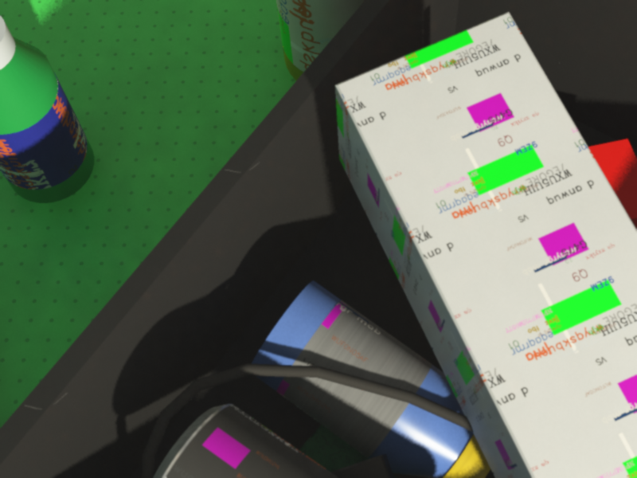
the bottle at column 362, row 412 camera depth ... 36.9 centimetres
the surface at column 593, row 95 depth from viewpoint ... 48.8 centimetres
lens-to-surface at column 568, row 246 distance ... 31.2 centimetres
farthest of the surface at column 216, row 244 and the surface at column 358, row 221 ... the surface at column 358, row 221
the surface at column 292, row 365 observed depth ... 36.3 centimetres
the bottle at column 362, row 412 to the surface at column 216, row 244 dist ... 9.3 centimetres
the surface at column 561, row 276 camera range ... 30.9 centimetres
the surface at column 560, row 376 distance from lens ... 29.9 centimetres
